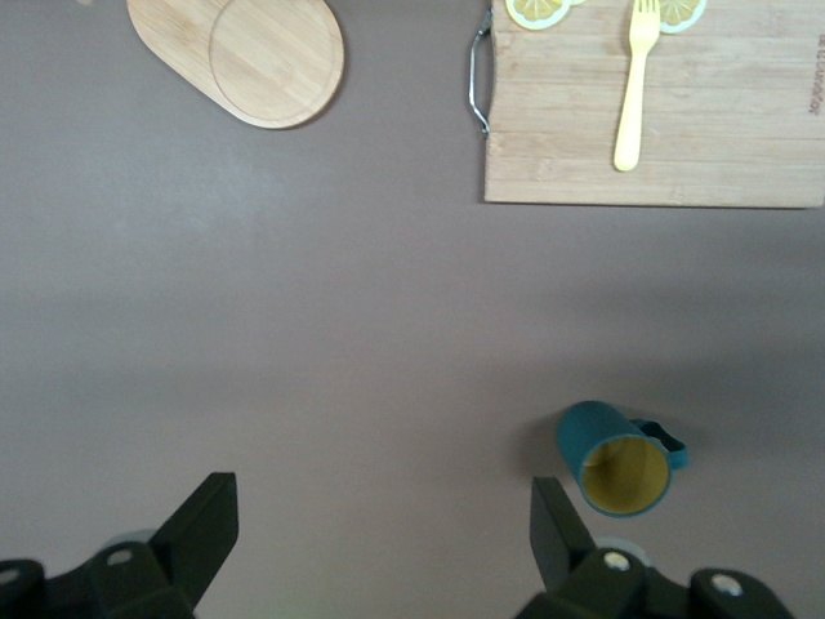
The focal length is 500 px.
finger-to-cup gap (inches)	17.0
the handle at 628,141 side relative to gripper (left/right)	right
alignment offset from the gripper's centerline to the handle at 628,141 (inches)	8.2 to the right, 7.8 up
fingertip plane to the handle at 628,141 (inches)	12.7
